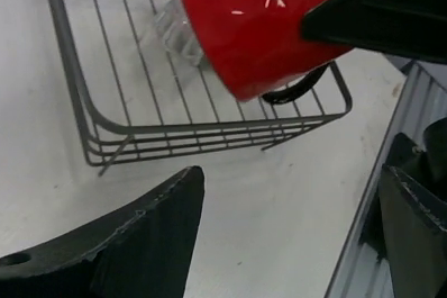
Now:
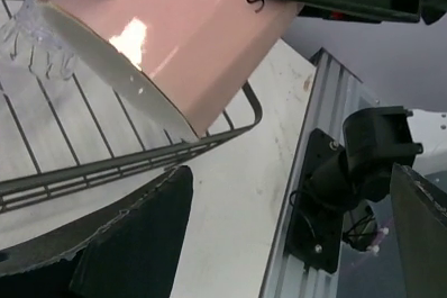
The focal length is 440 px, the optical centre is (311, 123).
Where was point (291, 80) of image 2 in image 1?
[380, 86]
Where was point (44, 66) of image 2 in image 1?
[176, 51]
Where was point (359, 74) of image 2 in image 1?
out of view
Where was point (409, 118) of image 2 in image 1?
out of view
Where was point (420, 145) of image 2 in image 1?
out of view
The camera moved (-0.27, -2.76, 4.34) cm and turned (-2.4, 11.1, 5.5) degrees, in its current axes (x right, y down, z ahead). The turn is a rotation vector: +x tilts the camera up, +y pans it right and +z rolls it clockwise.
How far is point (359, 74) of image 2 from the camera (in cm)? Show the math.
Match in image 1: out of view, so can't triangulate
Depth ≈ 78.5 cm
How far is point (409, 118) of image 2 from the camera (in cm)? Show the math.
Match in image 1: out of view, so can't triangulate
Depth ≈ 47.6 cm
